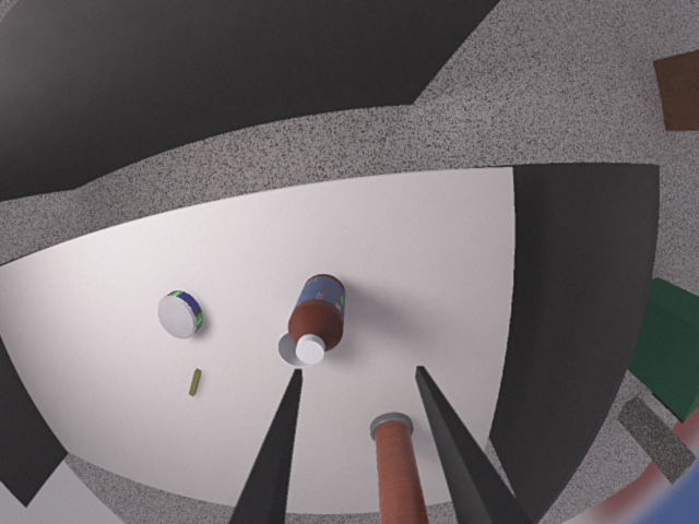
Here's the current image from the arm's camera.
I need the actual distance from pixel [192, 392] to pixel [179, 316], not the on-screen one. 20.2 cm
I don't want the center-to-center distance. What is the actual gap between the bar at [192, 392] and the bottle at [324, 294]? 27.7 cm
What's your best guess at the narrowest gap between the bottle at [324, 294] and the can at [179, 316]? 19.0 cm
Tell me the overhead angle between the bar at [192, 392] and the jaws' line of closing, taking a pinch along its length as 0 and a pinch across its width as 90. 63°
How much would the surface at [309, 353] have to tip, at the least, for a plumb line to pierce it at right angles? 0°
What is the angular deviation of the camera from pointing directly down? 16°
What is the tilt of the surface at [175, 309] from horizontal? 0°
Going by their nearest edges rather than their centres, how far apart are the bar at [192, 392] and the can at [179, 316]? 8.6 cm
